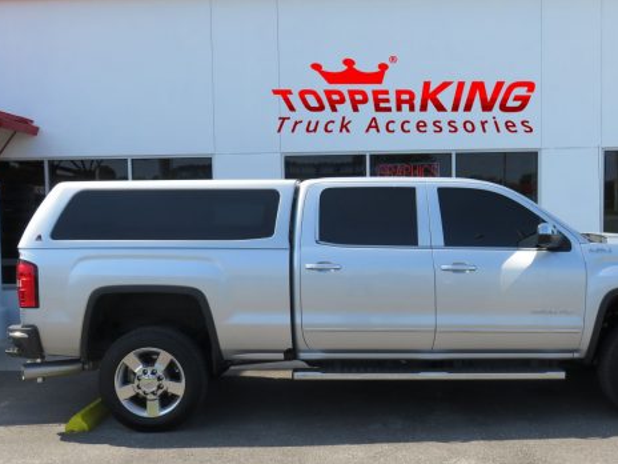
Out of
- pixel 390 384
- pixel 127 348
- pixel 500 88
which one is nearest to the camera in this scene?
pixel 127 348

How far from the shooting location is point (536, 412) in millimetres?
6068

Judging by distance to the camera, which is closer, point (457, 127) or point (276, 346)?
point (276, 346)

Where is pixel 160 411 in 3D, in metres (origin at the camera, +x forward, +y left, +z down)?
(5.78, 1.19, 1.44)

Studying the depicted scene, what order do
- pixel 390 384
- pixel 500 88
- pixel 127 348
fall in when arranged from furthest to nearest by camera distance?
pixel 500 88 → pixel 390 384 → pixel 127 348

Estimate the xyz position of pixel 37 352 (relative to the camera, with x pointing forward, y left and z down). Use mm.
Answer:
(5881, 2179, 973)

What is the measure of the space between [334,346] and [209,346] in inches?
45.3

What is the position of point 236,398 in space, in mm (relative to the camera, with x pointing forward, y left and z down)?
(6837, 689, 1578)

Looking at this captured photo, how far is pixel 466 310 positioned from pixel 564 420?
1251 mm

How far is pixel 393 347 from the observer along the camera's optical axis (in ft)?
19.2

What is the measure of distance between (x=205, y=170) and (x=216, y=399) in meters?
4.64

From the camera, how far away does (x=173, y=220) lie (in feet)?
19.8

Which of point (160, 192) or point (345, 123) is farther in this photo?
point (345, 123)

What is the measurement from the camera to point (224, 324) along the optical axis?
5802 mm

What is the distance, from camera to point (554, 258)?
574 centimetres

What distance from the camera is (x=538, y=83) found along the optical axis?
33.6ft

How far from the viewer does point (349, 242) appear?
590cm

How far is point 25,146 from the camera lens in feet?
35.4

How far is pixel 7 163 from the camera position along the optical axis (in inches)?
431

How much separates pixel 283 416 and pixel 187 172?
17.6 feet

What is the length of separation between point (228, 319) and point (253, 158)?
5052mm

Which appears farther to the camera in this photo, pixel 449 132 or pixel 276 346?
pixel 449 132

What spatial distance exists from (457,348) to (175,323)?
2390 millimetres
